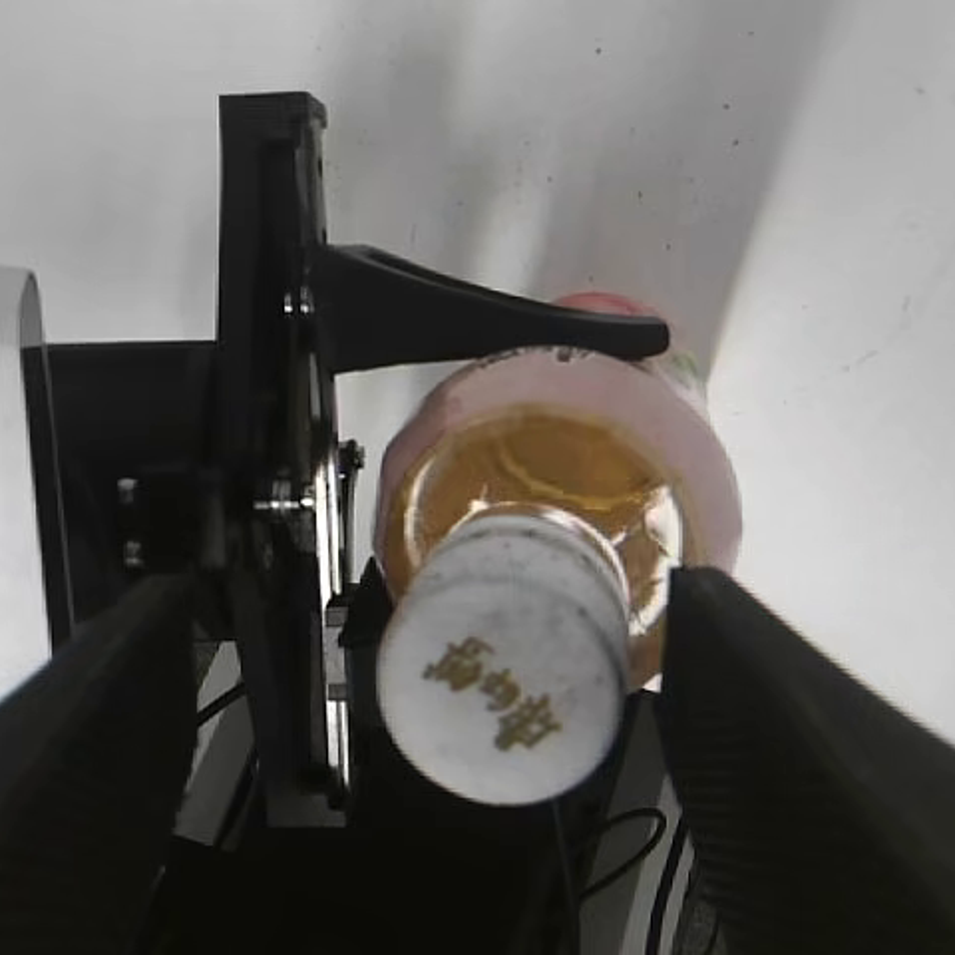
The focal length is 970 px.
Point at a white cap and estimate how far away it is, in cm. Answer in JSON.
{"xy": [504, 667], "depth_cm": 10.6}
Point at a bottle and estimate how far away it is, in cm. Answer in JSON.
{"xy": [548, 486], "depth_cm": 14.2}
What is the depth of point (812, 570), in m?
0.308
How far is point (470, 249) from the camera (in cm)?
30.0
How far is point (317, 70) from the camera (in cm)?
29.6
